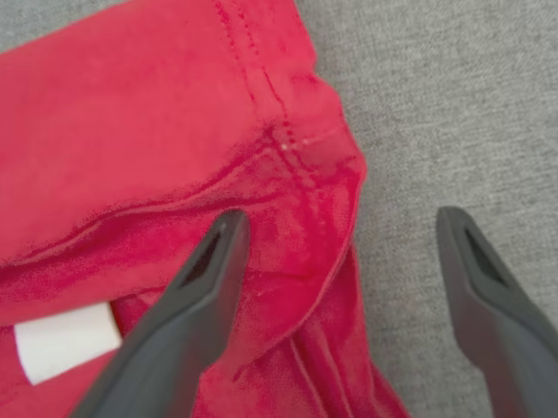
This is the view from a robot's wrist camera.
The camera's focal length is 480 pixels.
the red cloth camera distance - 11 centimeters
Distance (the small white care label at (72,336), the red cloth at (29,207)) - 3 centimeters
